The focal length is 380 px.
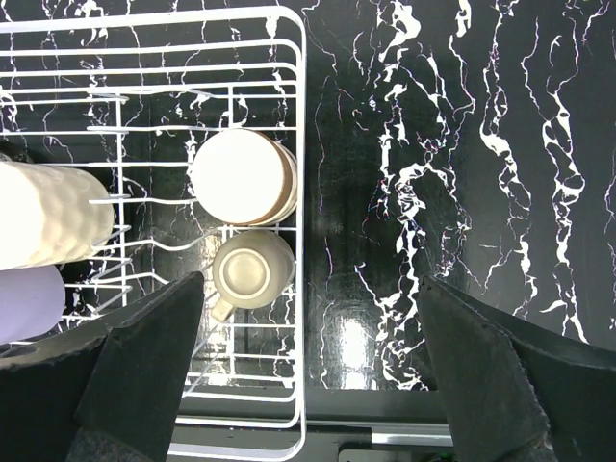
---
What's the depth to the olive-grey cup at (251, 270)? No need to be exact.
approximately 292mm
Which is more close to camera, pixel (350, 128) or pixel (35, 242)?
pixel (35, 242)
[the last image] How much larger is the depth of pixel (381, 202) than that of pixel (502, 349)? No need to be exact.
approximately 275mm
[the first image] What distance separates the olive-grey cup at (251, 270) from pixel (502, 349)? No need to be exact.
approximately 228mm
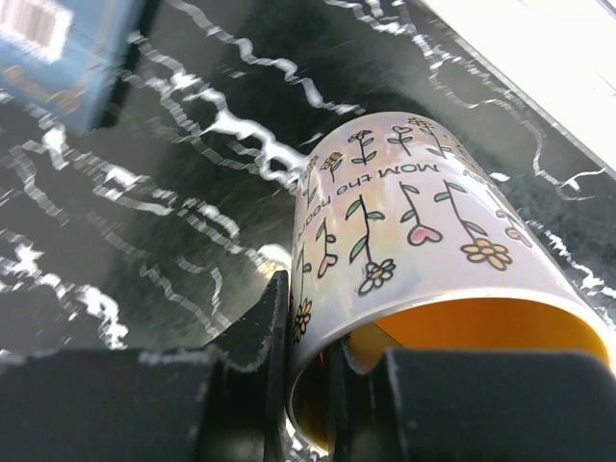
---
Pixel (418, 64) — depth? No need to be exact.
approximately 188mm
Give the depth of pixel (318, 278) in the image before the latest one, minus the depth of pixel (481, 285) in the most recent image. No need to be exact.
287mm
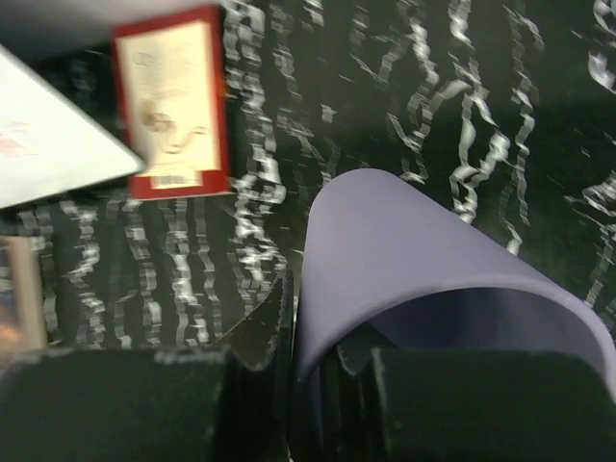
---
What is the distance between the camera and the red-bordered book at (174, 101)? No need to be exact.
approximately 415mm
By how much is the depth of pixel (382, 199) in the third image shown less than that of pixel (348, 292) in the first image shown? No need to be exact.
207mm
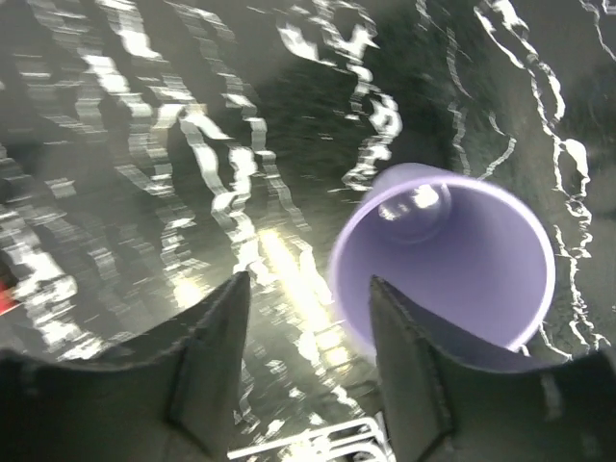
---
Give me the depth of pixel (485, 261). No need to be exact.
approximately 195mm
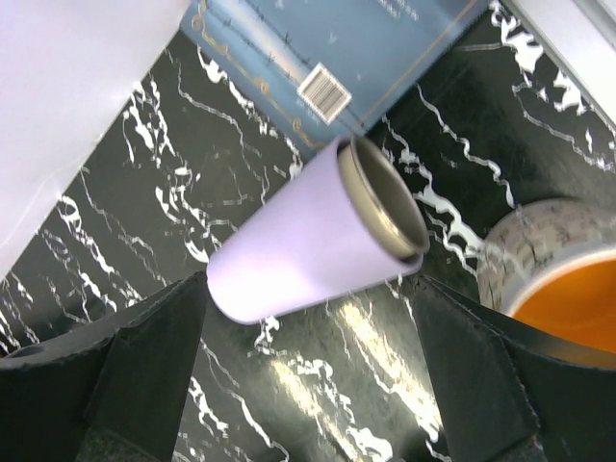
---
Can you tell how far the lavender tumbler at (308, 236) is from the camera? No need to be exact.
approximately 200mm
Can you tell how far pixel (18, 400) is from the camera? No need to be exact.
approximately 56mm
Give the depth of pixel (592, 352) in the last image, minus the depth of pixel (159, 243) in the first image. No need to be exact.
-304mm
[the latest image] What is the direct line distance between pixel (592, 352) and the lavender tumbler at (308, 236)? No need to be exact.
approximately 140mm
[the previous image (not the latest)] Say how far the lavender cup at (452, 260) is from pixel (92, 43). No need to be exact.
approximately 292mm
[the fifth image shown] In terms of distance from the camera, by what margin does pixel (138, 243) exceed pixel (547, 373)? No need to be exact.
approximately 285mm
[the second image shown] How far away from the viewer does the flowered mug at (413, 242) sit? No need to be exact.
approximately 92mm
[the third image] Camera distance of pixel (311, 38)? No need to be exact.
approximately 371mm
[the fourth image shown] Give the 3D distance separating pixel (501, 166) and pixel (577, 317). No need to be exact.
approximately 131mm
